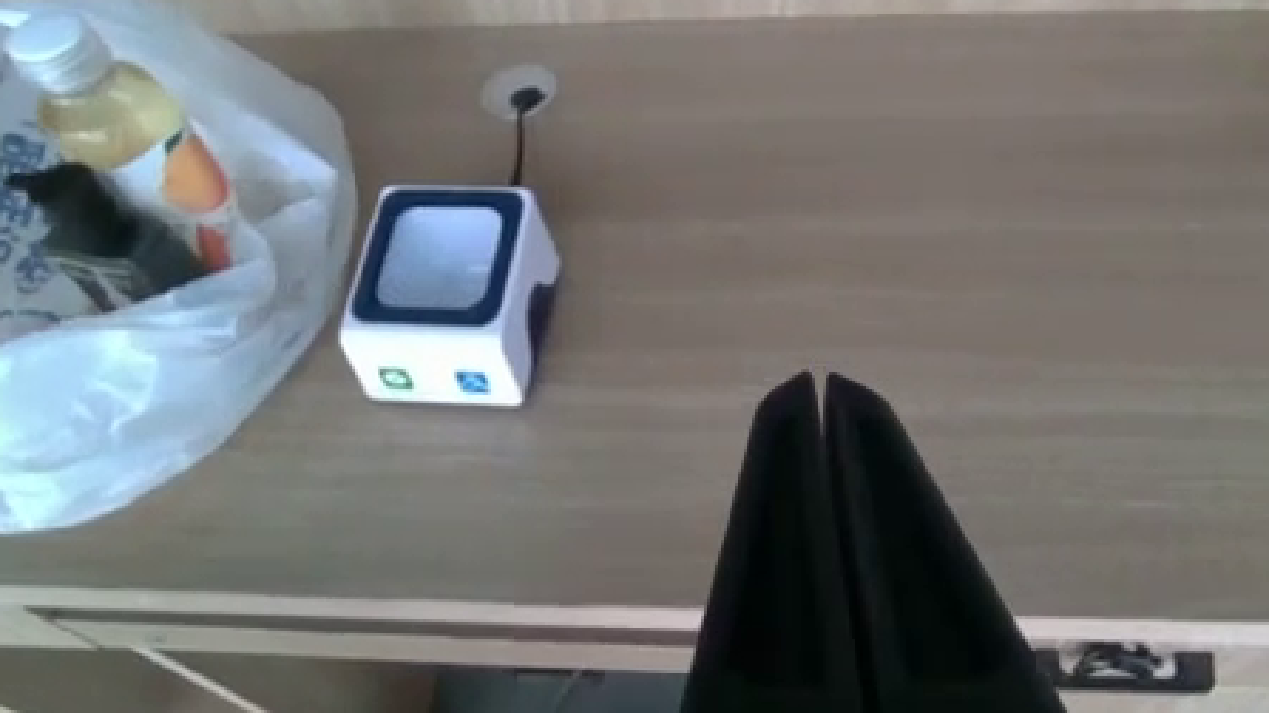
Side to side, the width of the bottle located at (112,117) is about 5.3 centimetres.
